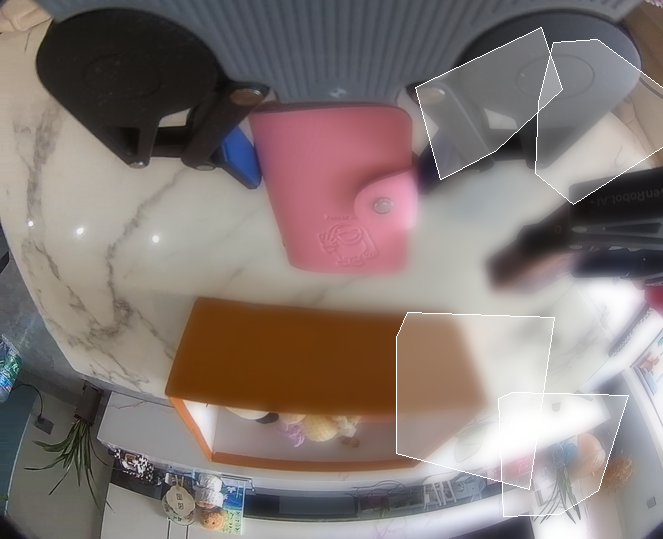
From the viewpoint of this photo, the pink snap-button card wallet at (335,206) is 5.0 inches away.
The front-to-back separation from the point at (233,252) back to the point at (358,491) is 41.6 inches.
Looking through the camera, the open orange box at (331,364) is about 10.5 inches away.
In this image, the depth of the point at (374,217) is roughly 5.0 inches.
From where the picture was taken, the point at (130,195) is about 9.0 inches away.
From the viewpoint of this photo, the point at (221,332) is 10.7 inches away.
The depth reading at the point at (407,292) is 12.3 inches.
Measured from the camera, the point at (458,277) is 12.0 inches away.
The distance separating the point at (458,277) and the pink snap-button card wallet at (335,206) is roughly 8.7 inches.
